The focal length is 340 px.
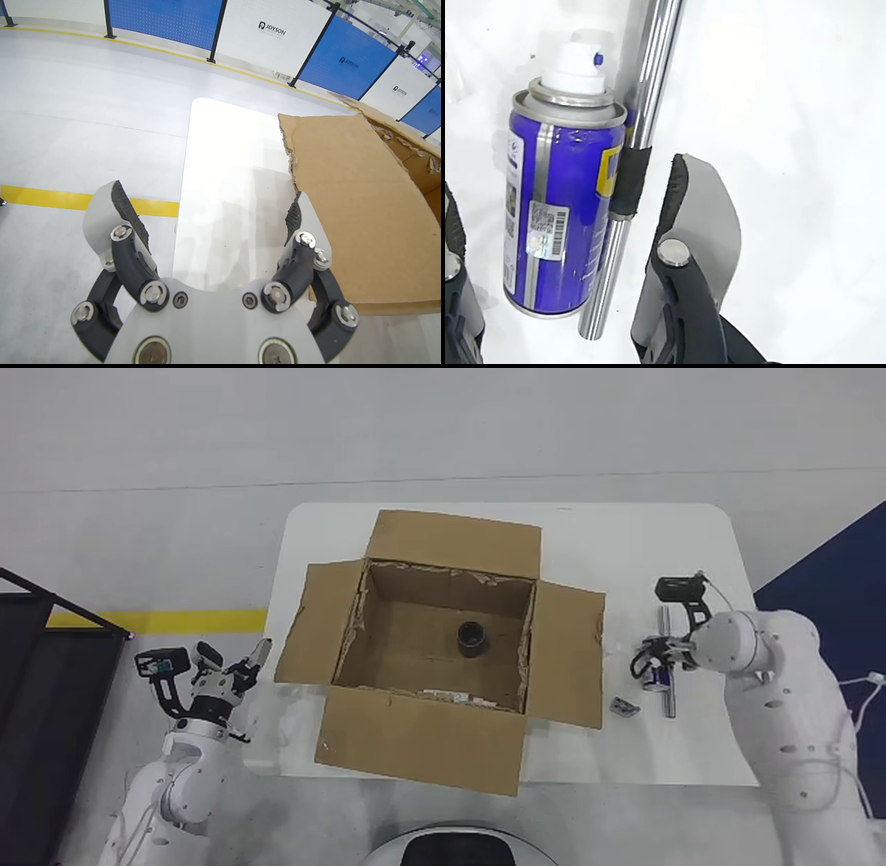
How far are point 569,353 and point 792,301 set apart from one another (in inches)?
5.80

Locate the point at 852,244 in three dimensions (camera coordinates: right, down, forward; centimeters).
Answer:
(10.1, 3.5, 21.5)

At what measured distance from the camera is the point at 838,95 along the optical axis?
6.63 inches

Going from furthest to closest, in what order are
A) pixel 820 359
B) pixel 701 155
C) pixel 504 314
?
1. pixel 820 359
2. pixel 504 314
3. pixel 701 155

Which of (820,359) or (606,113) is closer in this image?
(606,113)

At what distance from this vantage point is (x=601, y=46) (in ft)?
0.457

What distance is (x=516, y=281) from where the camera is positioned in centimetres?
14.3

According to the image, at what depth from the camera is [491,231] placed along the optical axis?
0.171 meters

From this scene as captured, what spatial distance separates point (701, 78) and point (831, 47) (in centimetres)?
5.6

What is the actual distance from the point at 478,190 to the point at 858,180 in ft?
0.634

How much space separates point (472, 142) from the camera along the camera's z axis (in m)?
0.147

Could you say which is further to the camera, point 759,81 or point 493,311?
point 493,311

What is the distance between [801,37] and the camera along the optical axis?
154 millimetres

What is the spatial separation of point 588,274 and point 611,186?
0.144 ft

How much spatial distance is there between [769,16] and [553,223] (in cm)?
12.0

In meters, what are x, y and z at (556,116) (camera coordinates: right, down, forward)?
(-0.039, -0.022, 0.113)

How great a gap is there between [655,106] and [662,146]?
0.027 metres

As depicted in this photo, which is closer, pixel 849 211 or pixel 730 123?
pixel 730 123

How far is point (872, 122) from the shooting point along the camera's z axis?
179mm

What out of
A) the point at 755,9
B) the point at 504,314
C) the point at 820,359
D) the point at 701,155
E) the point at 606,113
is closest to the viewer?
the point at 606,113

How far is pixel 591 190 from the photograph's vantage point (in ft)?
0.412

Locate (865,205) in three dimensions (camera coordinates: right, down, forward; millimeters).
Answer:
(103, 12, 203)

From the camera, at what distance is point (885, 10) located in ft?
0.508
